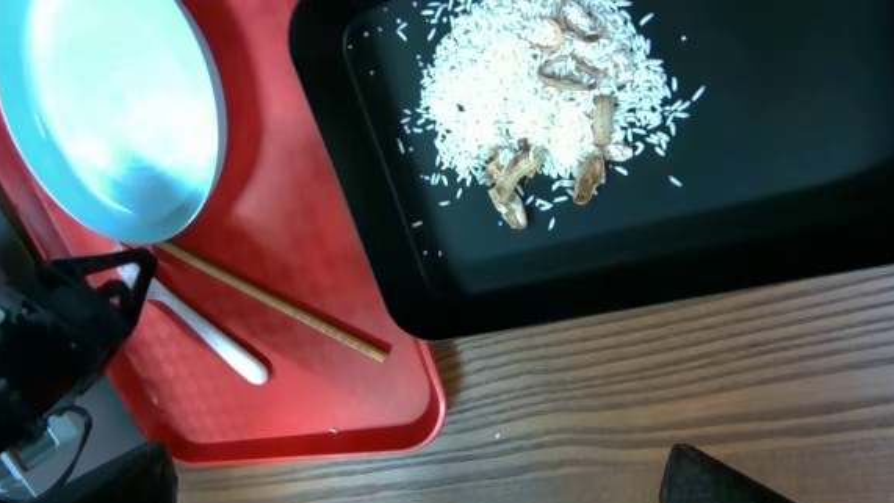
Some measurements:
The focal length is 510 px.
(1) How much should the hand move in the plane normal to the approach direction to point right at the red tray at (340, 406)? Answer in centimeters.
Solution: 5.9 centimeters to the left / 16.9 centimeters down.
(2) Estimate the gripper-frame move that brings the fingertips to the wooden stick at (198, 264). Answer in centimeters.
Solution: 16.0 centimeters to the left / 6.9 centimeters down / 26.5 centimeters forward.
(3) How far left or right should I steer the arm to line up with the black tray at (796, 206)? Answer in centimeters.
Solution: 17.6 centimeters to the right.
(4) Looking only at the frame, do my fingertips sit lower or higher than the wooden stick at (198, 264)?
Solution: Lower.
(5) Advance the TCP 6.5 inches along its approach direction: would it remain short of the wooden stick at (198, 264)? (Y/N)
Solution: Y.
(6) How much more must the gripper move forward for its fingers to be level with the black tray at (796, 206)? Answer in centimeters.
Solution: Around 15.8 centimeters.
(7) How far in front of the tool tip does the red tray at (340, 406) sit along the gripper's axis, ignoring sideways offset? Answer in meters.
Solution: Around 0.231 meters.
